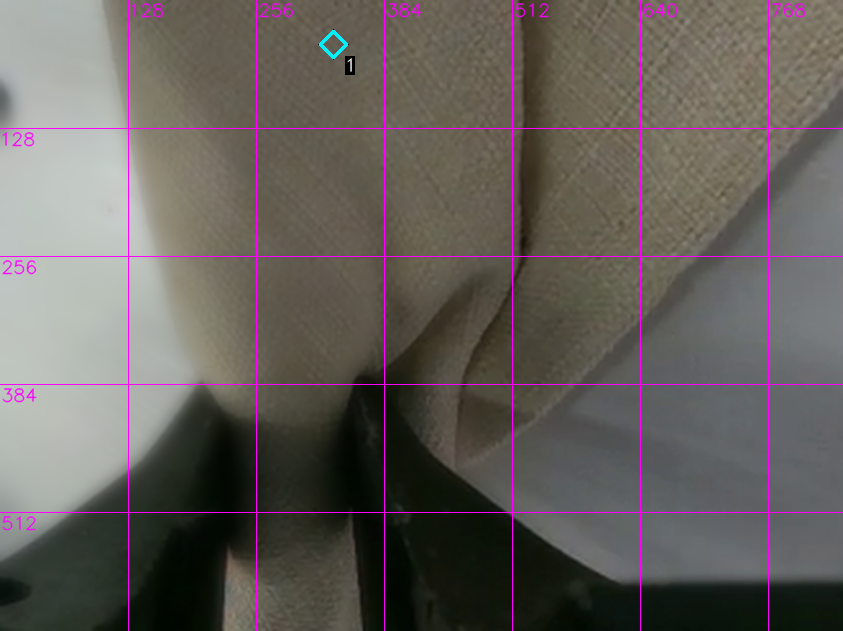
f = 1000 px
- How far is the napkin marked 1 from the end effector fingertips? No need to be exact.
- 2 in.
